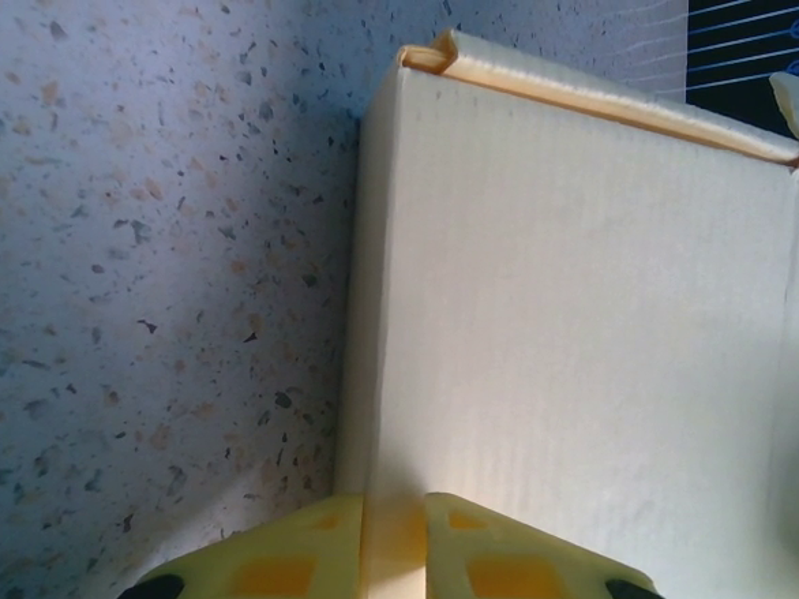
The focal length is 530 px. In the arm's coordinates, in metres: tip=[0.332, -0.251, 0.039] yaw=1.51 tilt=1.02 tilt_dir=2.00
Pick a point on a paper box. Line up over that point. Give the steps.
Paper box: pixel (582, 355)
Where the gripper would land: (391, 521)
Gap right in the picture ≈ 0.035 m
Gap up in the picture ≈ 0.027 m
Picture right, in the arm's axes = (cos(yaw), sin(yaw)) = (cos(1.51), sin(1.51)) = (0.061, 0.998)
Picture up, in the arm's axes = (-sin(yaw), cos(yaw)) = (-0.998, 0.061)
Move = gap right × picture right + gap up × picture up = 0.035 × (0.061, 0.998) + 0.027 × (-0.998, 0.061) = (-0.025, 0.037) m
Goal = tip + move = (0.332, -0.251) + (-0.025, 0.037) = (0.307, -0.214) m
Length of the move = √((-0.025)² + 0.037²) = 0.045 m
Lined up to begin with (within 0.02 m)? 0.045 ≥ 0.02, so no
